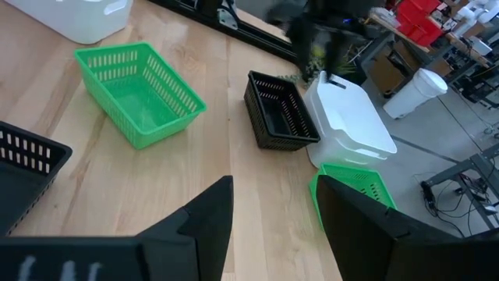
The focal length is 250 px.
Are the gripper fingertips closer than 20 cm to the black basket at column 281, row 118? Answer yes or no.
No.
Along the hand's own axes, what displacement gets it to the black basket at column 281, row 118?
Right by 5.3 cm, down by 8.1 cm, forward by 40.9 cm.
